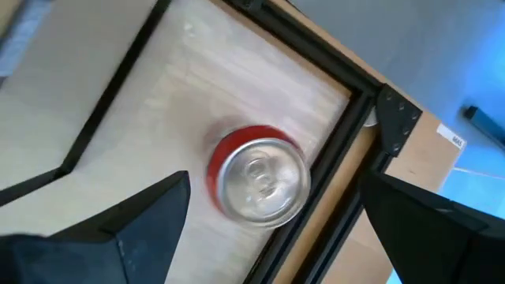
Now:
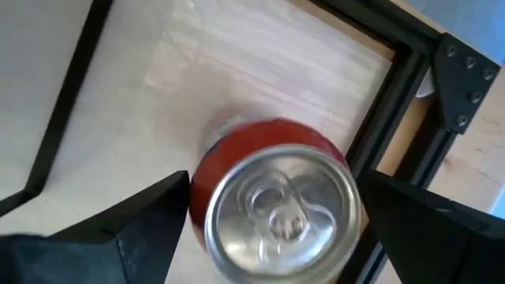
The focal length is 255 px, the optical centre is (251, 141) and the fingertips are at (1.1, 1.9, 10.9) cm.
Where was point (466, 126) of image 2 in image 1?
[399, 151]
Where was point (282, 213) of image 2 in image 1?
[264, 178]
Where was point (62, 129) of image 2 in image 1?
[97, 123]
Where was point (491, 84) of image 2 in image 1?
[416, 122]
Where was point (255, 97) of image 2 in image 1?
[245, 117]
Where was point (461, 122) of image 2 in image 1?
[395, 148]
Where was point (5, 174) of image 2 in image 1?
[46, 153]
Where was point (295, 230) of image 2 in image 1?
[270, 188]
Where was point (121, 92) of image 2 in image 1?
[144, 99]
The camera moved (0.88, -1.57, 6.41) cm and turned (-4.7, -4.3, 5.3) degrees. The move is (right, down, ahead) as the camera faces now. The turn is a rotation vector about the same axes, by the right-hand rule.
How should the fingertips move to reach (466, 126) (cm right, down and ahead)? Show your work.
Same point in image 1: (399, 151)
Lens distortion: small
Corrected for the turn = (399, 151) rotated by (4.7, 4.3, -5.3) degrees = (426, 115)
Shift in x = 426 - 466 = -40 px
Pixels from centre = 426 - 251 = 175 px
Depth = (focal length * move right - pixels from centre * move ahead) / shift = (255 * 0.88 - 175 * 6.41) / (-40) = (224.4 - 1121.75) / (-40) = -897.35 / (-40) = 22.4 cm
Right of the camera ~ 19.2 cm
Down from the camera ~ -1.3 cm
Offset = (right, down, depth) - fingertips = (19.2, -1.3, 22.4) - (1.1, 1.9, 10.9) = (18.1, -3.2, 11.5) cm
Would closing now pinch that exact spot? no
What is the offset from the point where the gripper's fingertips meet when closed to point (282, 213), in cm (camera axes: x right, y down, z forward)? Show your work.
Same point in image 1: (264, 178)
Lens distortion: small
Corrected for the turn = (264, 178) rotated by (4.7, 4.3, -5.3) degrees = (285, 155)
Shift in y = 155 - 213 = -58 px
Pixels from centre = 155 - 141 = 14 px
Depth = (focal length * move down - pixels from centre * move ahead) / shift = (255 * (-1.57) - 14 * 6.41) / (-58) = (-400.35 - 89.74) / (-58) = -490.09 / (-58) = 8.4 cm
Right of the camera = (x - centre x) * depth / focal length = (282 - 251) * 8.4 / 255 = 1.0 cm
Down from the camera = (y - centre y) * depth / focal length = (213 - 141) * 8.4 / 255 = 2.4 cm
Offset = (right, down, depth) - fingertips = (1.0, 2.4, 8.4) - (1.1, 1.9, 10.9) = (-0.1, 0.5, -2.5) cm
Would closing now pinch that exact spot? yes
